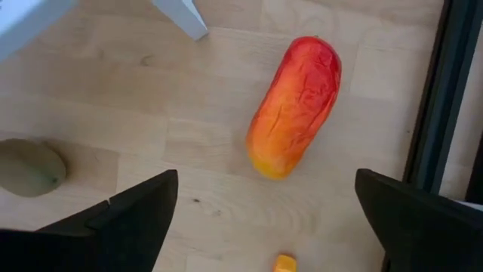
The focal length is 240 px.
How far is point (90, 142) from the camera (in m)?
0.272
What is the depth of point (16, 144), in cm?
24.7
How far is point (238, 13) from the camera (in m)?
0.235
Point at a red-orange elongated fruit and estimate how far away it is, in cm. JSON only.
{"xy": [297, 103], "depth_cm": 18.5}
